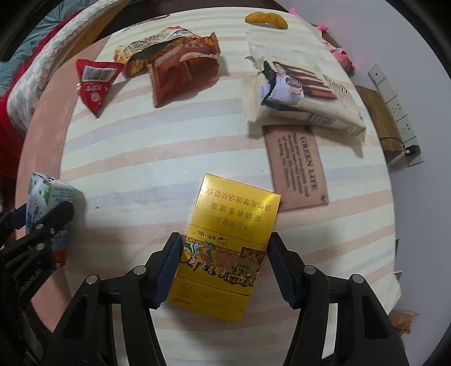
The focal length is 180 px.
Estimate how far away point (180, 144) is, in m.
0.14
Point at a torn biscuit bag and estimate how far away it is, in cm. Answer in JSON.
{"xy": [299, 93], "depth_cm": 11.4}
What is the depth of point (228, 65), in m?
0.15
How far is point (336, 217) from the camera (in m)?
0.14
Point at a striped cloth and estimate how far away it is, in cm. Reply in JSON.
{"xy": [169, 146], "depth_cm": 14.3}
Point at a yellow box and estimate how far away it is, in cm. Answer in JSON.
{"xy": [228, 245], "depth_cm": 11.5}
